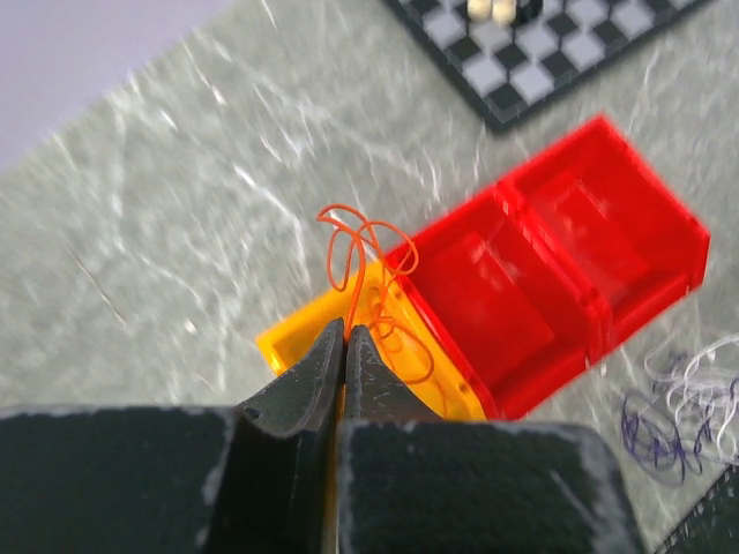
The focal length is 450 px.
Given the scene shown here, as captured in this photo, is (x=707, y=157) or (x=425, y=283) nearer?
(x=425, y=283)

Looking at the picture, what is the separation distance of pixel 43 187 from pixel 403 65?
40.9 cm

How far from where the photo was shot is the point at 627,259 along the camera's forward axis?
44.9cm

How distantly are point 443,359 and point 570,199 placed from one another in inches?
9.26

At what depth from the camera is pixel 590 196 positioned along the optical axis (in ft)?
1.512

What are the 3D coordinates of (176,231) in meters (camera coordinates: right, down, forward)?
(-0.196, -0.050, 0.460)

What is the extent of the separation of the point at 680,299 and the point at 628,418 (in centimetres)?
12.0

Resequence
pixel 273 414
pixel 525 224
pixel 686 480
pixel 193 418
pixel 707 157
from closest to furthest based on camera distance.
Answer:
1. pixel 193 418
2. pixel 273 414
3. pixel 525 224
4. pixel 686 480
5. pixel 707 157

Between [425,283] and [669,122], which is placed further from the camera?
[669,122]

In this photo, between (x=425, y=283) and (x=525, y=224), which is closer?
(x=525, y=224)

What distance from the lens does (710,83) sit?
49.6cm

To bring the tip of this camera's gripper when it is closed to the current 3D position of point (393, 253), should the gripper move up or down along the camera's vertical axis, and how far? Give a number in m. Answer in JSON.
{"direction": "up", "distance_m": 0.039}

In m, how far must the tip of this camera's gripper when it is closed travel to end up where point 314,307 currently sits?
0.216

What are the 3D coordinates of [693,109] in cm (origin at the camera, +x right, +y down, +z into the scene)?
(35.6, -18.7, 48.9)

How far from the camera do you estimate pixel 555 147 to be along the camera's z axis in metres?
0.392

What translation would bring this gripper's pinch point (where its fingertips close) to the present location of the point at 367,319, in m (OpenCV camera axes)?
(0.006, 0.019, 0.273)

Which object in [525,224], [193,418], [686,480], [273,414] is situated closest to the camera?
[193,418]

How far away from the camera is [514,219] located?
38.0 centimetres

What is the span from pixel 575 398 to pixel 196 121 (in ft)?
1.571

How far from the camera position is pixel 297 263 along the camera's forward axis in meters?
0.452

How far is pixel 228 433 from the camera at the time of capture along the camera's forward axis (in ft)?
0.116

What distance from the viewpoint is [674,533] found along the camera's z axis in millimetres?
396

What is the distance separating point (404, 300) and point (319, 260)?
123 millimetres

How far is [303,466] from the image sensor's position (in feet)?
0.170

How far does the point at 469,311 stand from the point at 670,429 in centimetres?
21.4

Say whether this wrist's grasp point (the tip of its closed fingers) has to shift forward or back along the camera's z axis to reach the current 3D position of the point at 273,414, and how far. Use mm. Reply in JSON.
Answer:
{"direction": "back", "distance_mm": 74}

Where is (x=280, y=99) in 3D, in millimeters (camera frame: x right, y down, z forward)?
(-96, -197, 493)
